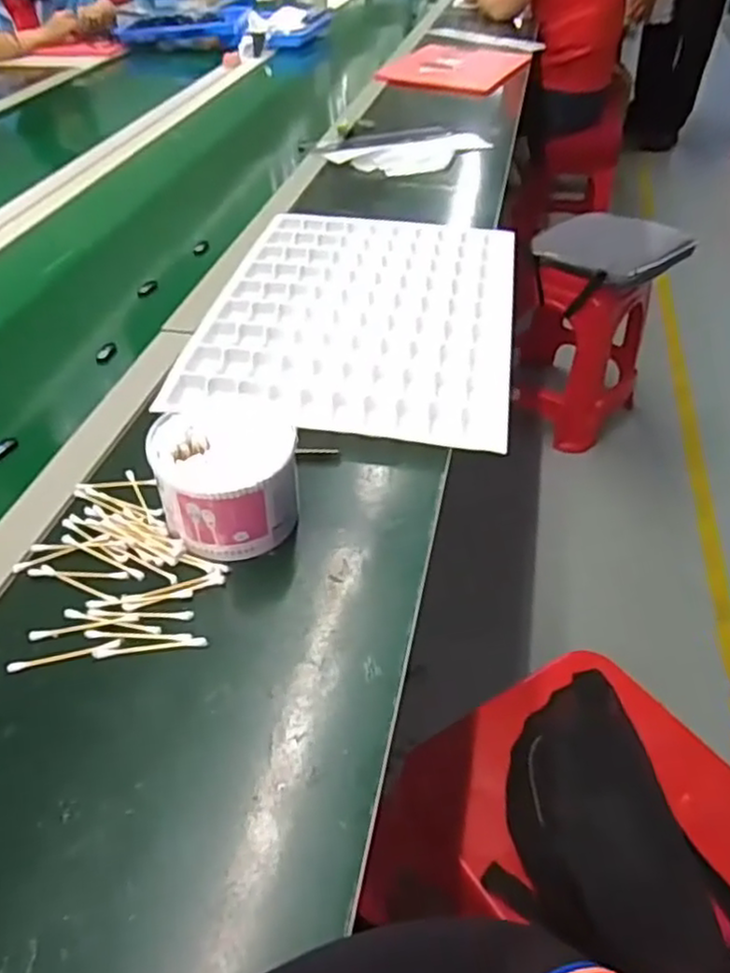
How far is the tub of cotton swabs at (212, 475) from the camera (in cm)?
53.9
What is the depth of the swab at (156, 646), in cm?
47.0
